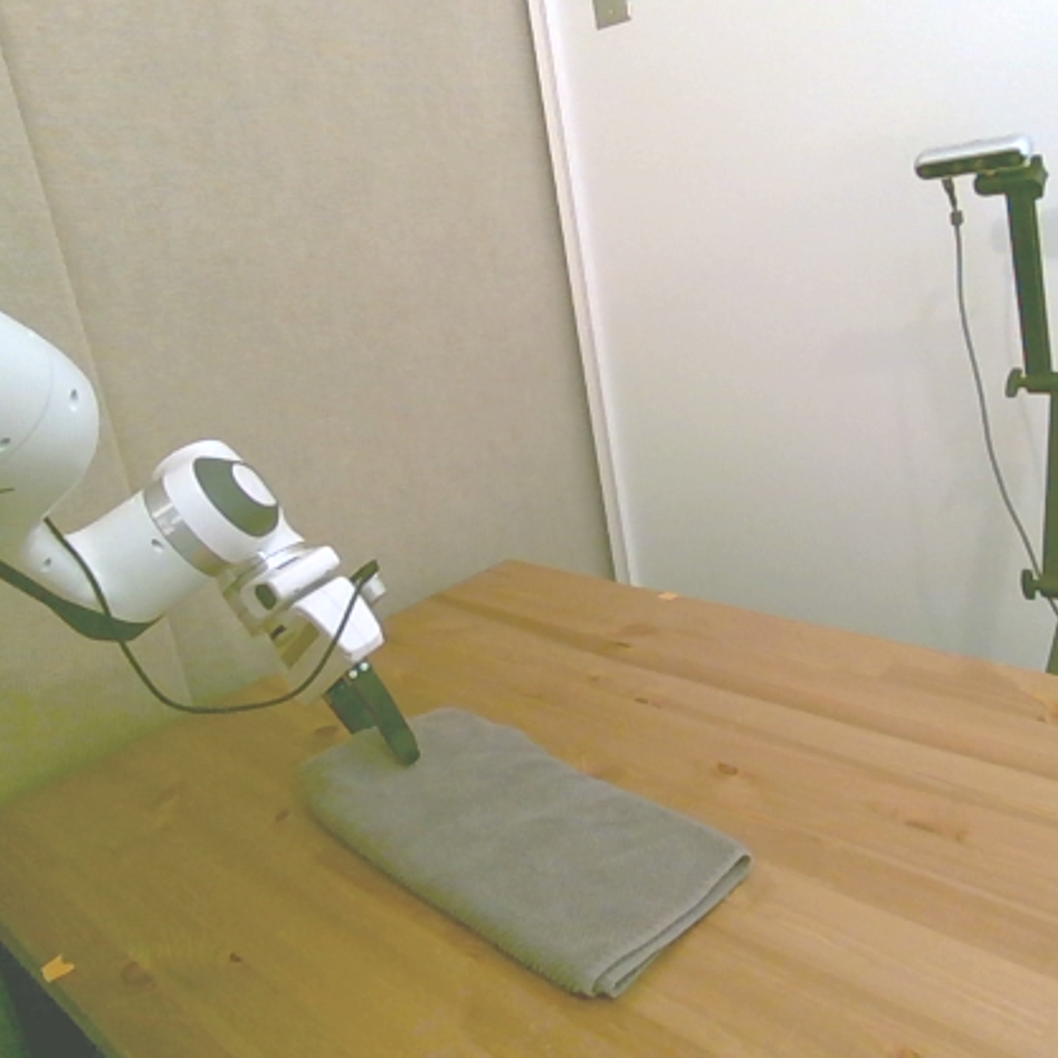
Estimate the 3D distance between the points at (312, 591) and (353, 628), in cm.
5.0
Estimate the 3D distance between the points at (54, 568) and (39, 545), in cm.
2.6
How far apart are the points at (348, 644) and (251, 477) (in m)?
0.169
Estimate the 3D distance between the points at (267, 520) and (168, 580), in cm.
8.9
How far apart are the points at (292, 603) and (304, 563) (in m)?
0.036
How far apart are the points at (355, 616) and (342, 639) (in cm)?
2.3
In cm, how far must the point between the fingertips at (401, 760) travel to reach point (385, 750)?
3.0
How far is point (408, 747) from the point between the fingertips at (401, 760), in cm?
3.5
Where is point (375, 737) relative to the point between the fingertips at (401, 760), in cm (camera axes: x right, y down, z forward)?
-3.0, -1.5, 2.2
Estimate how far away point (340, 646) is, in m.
0.847
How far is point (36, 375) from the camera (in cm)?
60.2
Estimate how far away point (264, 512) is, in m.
0.849
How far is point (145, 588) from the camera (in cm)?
80.9
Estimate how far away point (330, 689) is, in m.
0.947
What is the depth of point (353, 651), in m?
0.849
